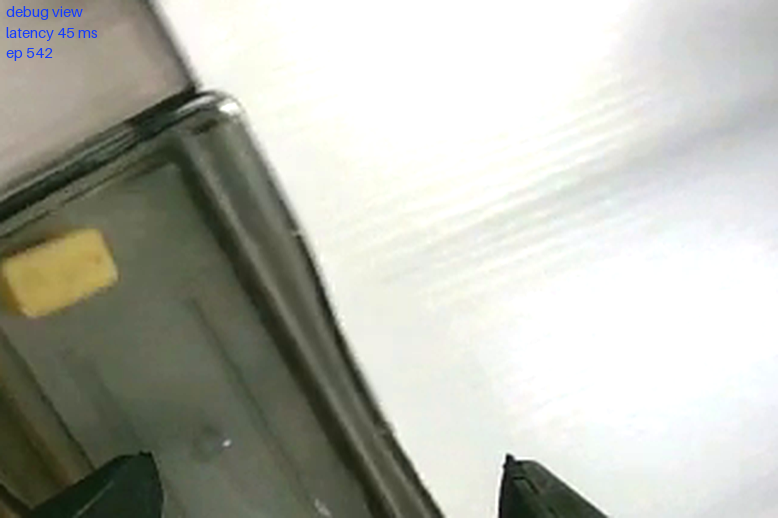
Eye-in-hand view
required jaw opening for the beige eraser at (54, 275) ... 15 mm
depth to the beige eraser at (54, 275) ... 203 mm
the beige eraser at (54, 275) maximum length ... 23 mm
